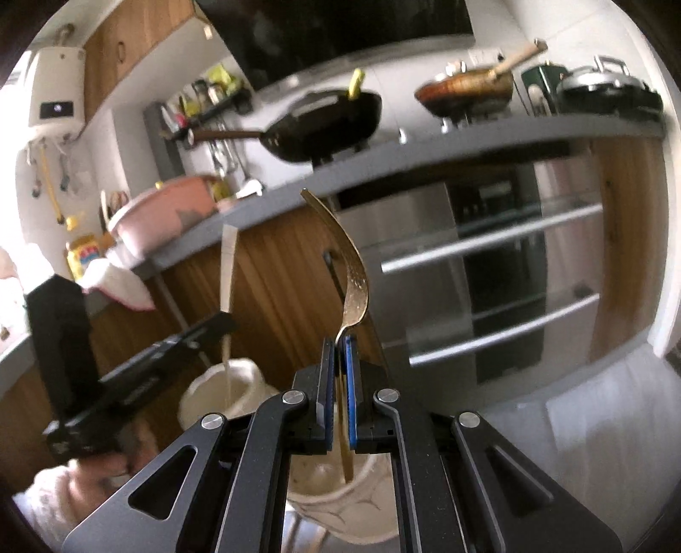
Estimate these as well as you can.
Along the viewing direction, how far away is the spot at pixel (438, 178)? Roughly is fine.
The distance between the lens and the spot at pixel (438, 178) is 413 mm.
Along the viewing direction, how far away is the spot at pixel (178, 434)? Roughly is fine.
The distance between the lens and the spot at pixel (178, 434) is 457 mm.
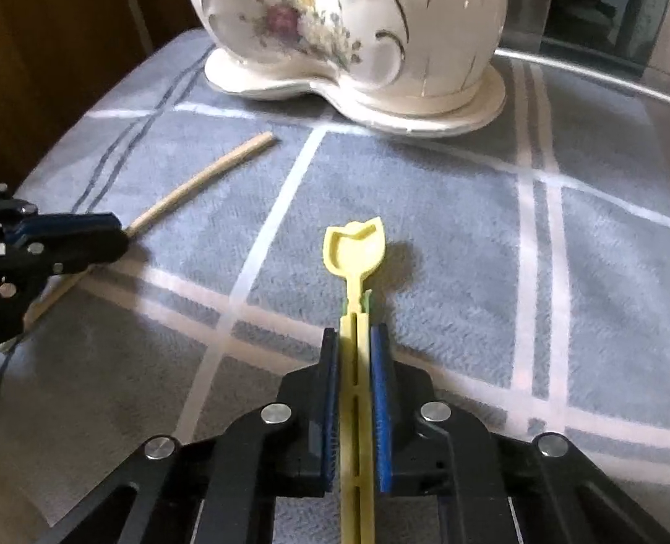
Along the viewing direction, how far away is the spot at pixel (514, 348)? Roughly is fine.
The distance between the lens and the spot at pixel (514, 348) is 127 mm.
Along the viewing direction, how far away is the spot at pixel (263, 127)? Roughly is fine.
The distance between the lens and the spot at pixel (263, 127) is 205 mm.
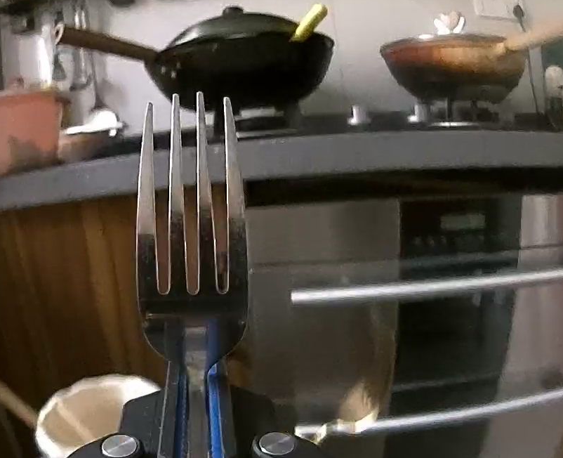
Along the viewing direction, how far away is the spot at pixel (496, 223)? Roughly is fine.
The distance between the lens and the spot at pixel (496, 223) is 553 mm.
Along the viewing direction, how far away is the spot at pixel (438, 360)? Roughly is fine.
The distance between the lens and the spot at pixel (438, 360) is 597 mm.
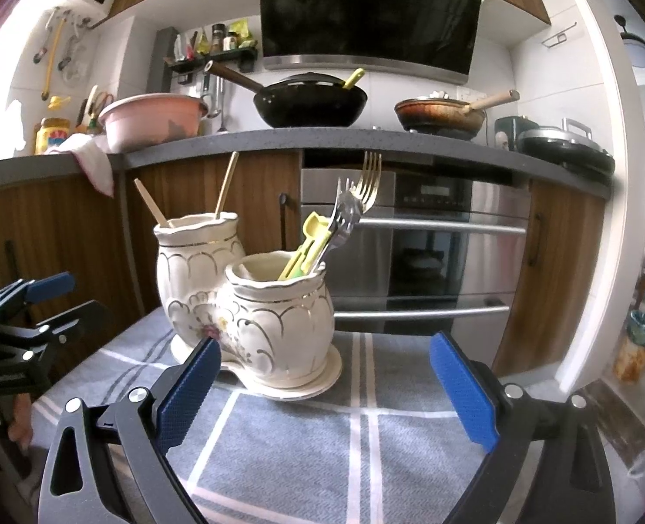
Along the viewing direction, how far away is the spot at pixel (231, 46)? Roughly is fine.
The distance between the lens and the spot at pixel (231, 46) is 793 mm.
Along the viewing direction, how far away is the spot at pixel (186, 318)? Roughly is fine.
The distance between the lens and the spot at pixel (186, 318) is 208 mm.
